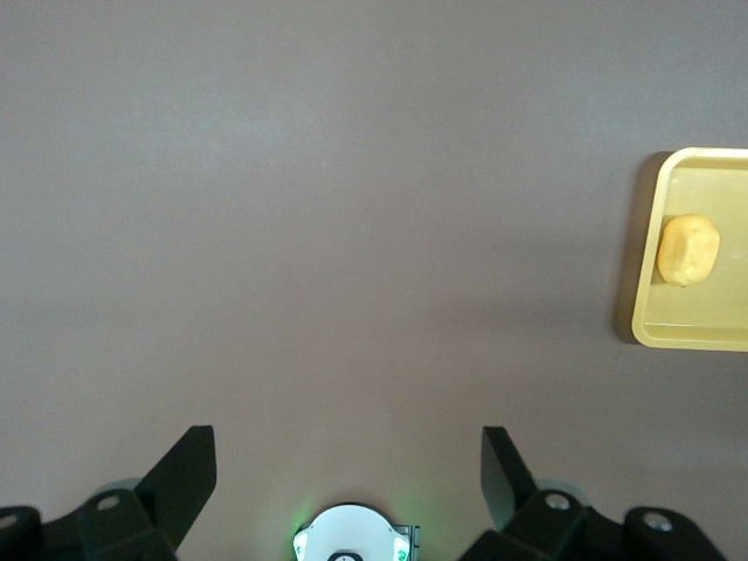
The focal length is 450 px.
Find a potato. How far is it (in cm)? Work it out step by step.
Position in the image: (687, 249)
Endpoints: (680, 285), (696, 216)
Size in pixels = √((696 − 680)² + (285 − 216)²) = 71 px
True size ≈ 9.0 cm
Depth = focal length × true size / size in pixels = 450 × 9.0 / 71 = 57.0 cm
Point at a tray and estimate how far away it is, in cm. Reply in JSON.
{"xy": [690, 333], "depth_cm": 62.4}
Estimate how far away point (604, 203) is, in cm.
59.8
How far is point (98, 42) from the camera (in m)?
0.58
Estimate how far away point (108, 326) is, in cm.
67.3
